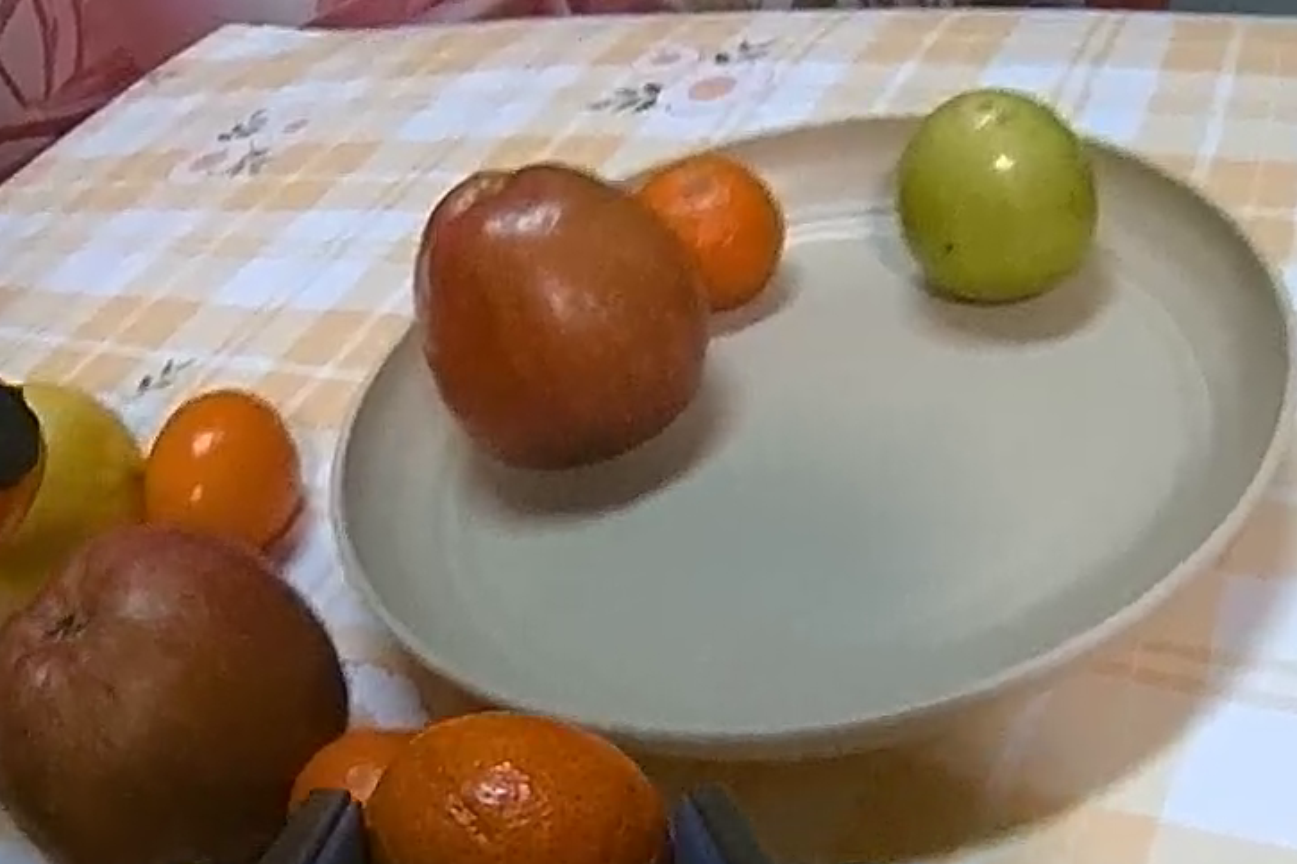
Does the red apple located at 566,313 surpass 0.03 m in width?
Yes.
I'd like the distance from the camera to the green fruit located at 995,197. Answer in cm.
26.3 cm.
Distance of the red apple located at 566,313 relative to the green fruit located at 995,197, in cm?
9.5 cm.
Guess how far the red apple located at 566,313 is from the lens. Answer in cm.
26.1 cm.
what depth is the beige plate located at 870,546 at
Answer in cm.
24.6 cm.
